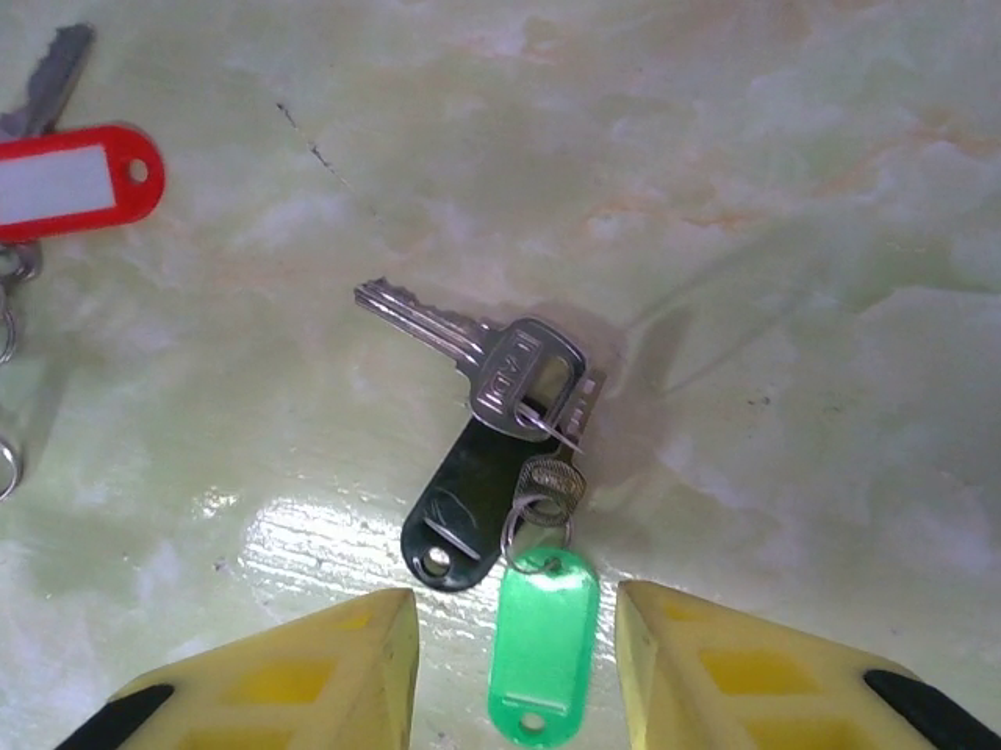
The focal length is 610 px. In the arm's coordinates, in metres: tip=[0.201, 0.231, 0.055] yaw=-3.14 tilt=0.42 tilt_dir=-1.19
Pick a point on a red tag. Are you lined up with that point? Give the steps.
Red tag: pixel (96, 178)
Where the gripper would land: (545, 533)
Error right in the image ≈ -0.104 m
Error up in the image ≈ 0.082 m
Image right, in the arm's axes = (cos(yaw), sin(yaw)) = (cos(-3.14), sin(-3.14)) = (-1.000, -0.002)
Image up, in the arm's axes = (-sin(yaw), cos(yaw)) = (0.002, -1.000)
Move = error right × image right + error up × image up = -0.104 × (-1.000, -0.002) + 0.082 × (0.002, -1.000) = (0.104, -0.082) m
Goal = tip + move = (0.201, 0.231) + (0.104, -0.082) = (0.305, 0.149) m
Distance to move = √(0.104² + (-0.082)²) = 0.132 m
Lined up (within 0.02 m)? 0.132 ≥ 0.02, so no
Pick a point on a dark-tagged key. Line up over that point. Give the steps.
Dark-tagged key: pixel (449, 539)
Where the gripper would land: (545, 533)
Error right in the image ≈ -0.022 m
Error up in the image ≈ -0.002 m
Image right, in the arm's axes = (cos(yaw), sin(yaw)) = (cos(-3.14), sin(-3.14)) = (-1.000, -0.002)
Image up, in the arm's axes = (-sin(yaw), cos(yaw)) = (0.002, -1.000)
Move = error right × image right + error up × image up = -0.022 × (-1.000, -0.002) + (-0.002) × (0.002, -1.000) = (0.022, 0.002) m
Goal = tip + move = (0.201, 0.231) + (0.022, 0.002) = (0.223, 0.233) m
Distance to move = √(0.022² + 0.002²) = 0.022 m
Lined up already (within 0.02 m)? 0.022 ≥ 0.02, so no
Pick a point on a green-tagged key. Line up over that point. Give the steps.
Green-tagged key: pixel (548, 610)
Where the gripper would land: (545, 533)
Error right in the image ≈ 0.000 m
Error up in the image ≈ -0.018 m
Image right, in the arm's axes = (cos(yaw), sin(yaw)) = (cos(-3.14), sin(-3.14)) = (-1.000, -0.002)
Image up, in the arm's axes = (-sin(yaw), cos(yaw)) = (0.002, -1.000)
Move = error right × image right + error up × image up = 0.000 × (-1.000, -0.002) + (-0.018) × (0.002, -1.000) = (0.000, 0.018) m
Goal = tip + move = (0.201, 0.231) + (0.000, 0.018) = (0.201, 0.249) m
Distance to move = √(0.000² + 0.018²) = 0.018 m
Lined up already (within 0.02 m)? 0.018 < 0.02, so yes
